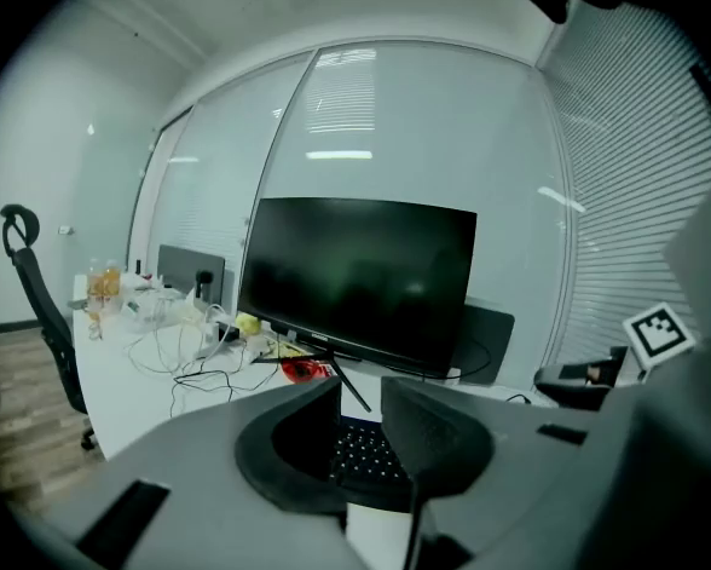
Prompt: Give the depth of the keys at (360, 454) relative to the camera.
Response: 0.218 metres.

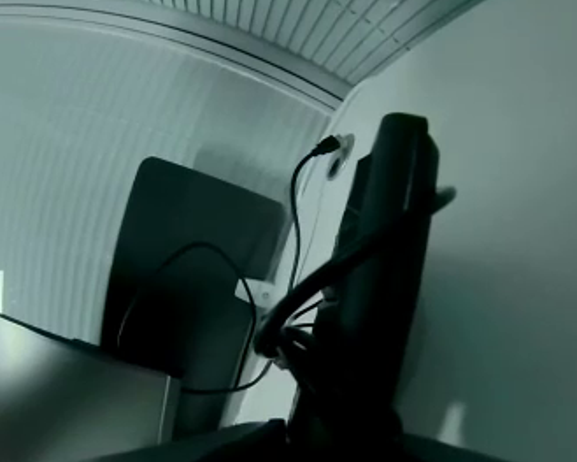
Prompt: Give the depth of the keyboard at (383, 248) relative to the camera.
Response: 0.091 metres.

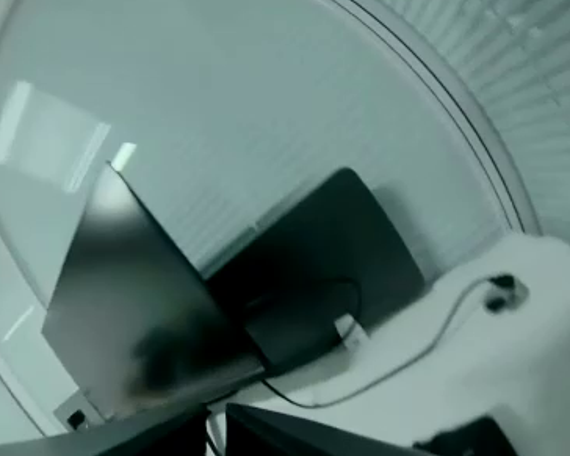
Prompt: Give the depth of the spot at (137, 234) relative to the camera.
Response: 0.276 metres.

